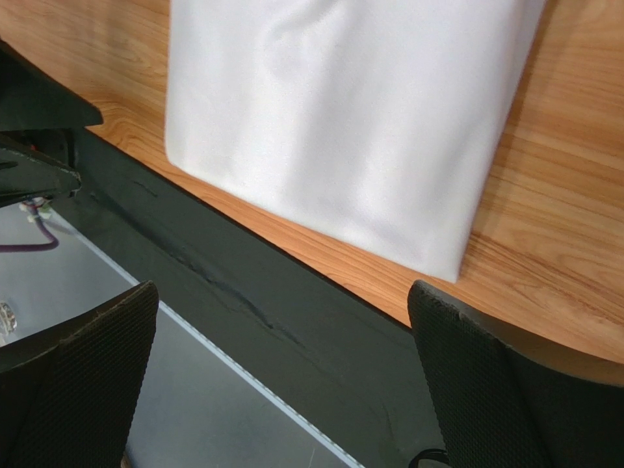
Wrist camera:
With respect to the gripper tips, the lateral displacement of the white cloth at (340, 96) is 0.027 m to the right.
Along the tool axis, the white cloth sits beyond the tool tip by 0.103 m.
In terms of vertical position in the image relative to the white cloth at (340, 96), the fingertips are further down.
